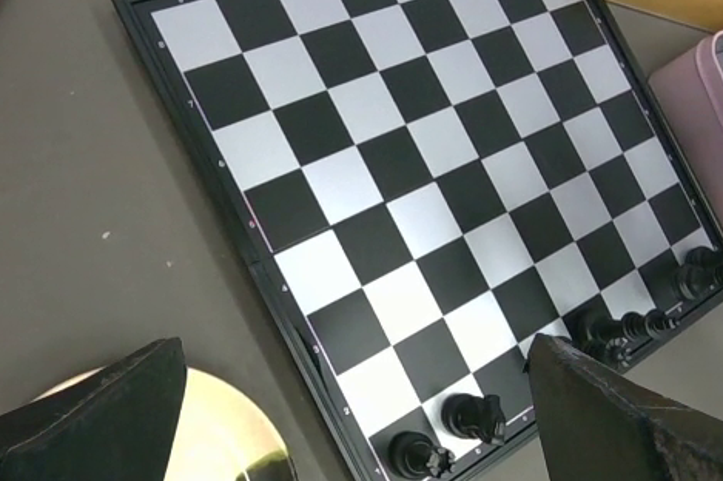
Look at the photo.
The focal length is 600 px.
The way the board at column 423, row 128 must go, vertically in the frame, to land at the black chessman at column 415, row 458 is down.
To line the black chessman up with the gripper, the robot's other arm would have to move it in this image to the left.
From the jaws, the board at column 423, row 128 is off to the right as seen in the photo.
